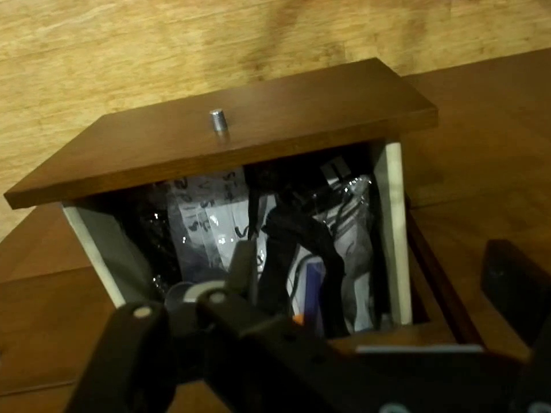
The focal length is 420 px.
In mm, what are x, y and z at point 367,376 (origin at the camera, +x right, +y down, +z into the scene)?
(17, 31, 76)

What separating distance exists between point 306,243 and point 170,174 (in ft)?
0.530

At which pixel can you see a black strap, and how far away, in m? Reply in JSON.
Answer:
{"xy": [303, 228], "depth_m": 0.429}

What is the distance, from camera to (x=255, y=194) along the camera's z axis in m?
0.439

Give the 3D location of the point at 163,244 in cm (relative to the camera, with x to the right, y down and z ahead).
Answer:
(-12.5, 4.3, 47.6)

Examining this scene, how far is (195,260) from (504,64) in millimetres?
1087

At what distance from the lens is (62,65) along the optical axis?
1232mm

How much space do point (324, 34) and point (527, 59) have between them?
0.564m

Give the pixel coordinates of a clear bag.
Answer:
(212,223)

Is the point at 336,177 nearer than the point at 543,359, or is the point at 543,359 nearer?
the point at 543,359

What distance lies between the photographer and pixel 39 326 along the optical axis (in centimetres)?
56.1

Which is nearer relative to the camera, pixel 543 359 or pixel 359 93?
pixel 543 359

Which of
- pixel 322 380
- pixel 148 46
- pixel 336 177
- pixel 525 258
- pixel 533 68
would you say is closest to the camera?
pixel 322 380

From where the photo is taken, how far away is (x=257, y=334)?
0.306ft

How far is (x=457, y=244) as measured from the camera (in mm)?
524

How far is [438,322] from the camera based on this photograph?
1.403 ft

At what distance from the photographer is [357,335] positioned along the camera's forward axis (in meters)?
0.438

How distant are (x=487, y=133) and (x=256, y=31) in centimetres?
71.0

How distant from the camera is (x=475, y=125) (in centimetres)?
81.9
